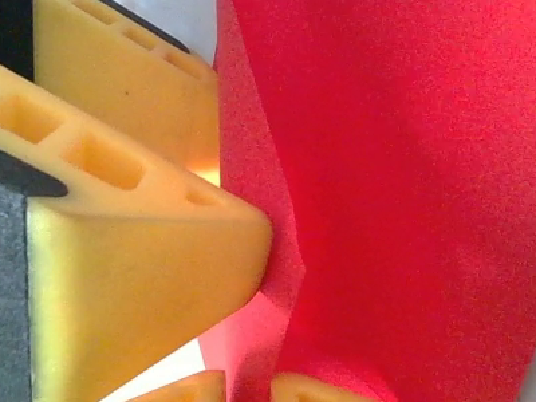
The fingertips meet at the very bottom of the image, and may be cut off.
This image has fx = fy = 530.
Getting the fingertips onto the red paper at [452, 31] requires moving 1.3 inches right, 2.3 inches up and 0.9 inches forward.
